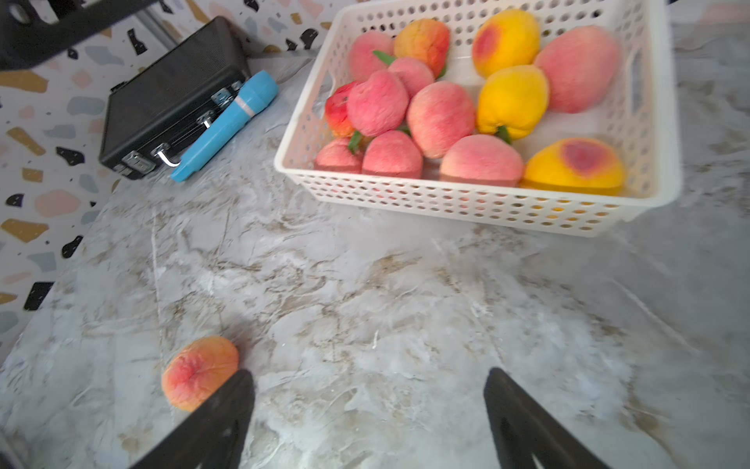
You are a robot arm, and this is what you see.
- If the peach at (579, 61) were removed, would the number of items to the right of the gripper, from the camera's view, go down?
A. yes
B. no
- A. yes
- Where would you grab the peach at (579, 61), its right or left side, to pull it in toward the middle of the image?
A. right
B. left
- B. left
